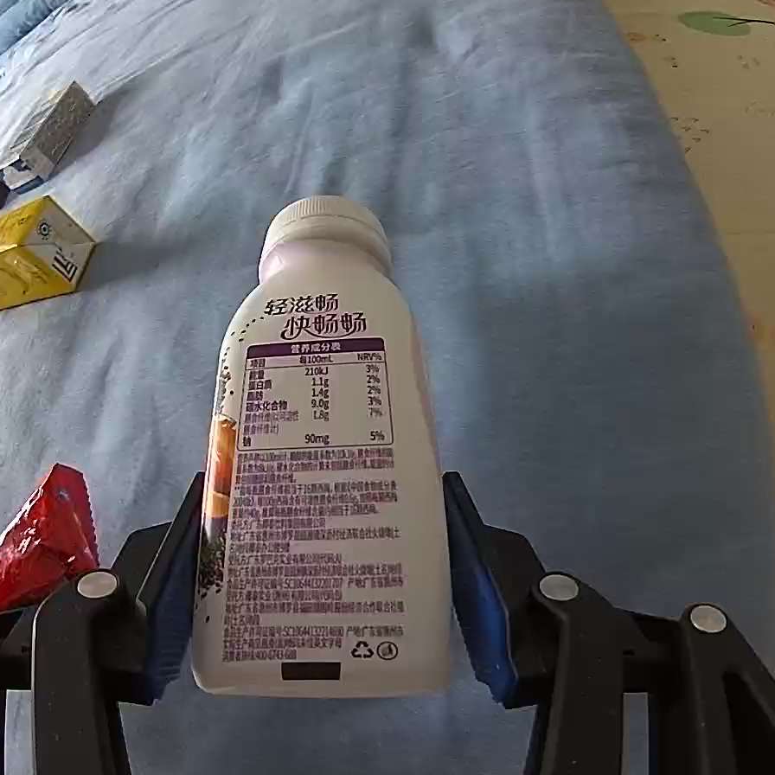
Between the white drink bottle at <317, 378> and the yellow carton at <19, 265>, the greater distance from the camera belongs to the yellow carton.
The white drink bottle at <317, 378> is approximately 0.05 m in width.
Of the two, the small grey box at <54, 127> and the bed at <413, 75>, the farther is the small grey box.
